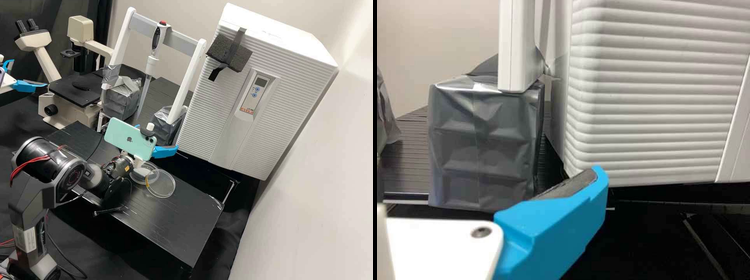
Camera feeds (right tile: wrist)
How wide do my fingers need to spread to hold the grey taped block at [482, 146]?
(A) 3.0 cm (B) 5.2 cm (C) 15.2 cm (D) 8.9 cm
D
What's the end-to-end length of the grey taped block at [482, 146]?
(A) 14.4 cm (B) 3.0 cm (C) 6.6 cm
A
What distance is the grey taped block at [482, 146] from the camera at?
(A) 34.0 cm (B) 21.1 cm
B
